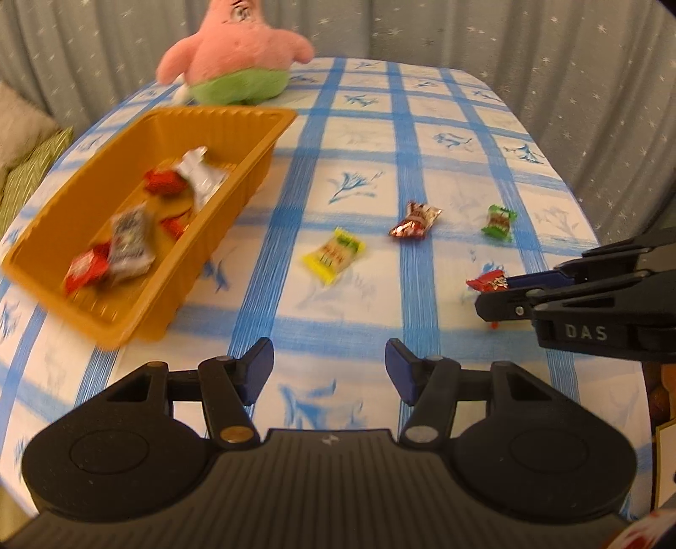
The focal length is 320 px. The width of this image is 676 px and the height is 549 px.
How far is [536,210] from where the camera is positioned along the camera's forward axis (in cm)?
28.7

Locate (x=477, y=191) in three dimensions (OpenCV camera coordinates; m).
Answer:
(0.157, -0.082, 0.303)

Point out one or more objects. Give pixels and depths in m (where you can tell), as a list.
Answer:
- dark red packet (415, 221): 0.254 m
- yellow packet (334, 254): 0.239 m
- green packet (500, 222): 0.254 m
- orange tray (237, 199)
- blue-checked cloth (359, 139): 0.359 m

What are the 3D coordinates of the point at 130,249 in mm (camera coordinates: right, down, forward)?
(-170, -16, 230)

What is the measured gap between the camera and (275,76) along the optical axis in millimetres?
399

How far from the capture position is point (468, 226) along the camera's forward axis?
0.890ft

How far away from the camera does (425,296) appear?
0.227 m

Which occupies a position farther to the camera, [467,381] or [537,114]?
[537,114]

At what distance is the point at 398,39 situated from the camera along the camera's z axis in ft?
2.008

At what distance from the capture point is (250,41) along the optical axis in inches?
13.31

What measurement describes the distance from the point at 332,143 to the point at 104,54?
85.0cm

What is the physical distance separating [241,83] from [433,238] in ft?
1.099

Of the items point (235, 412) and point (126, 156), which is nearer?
point (235, 412)

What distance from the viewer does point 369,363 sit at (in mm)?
197

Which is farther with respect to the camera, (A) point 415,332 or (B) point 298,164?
(B) point 298,164

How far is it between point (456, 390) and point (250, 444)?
54mm

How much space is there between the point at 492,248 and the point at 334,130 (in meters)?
0.241

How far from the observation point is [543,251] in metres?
0.251
